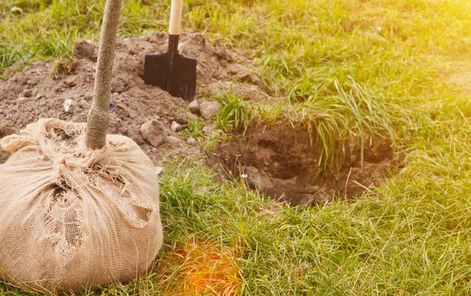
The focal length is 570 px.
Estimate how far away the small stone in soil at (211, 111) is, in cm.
336.3
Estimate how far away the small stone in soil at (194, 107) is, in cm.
337.3
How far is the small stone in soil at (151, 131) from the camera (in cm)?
303.5
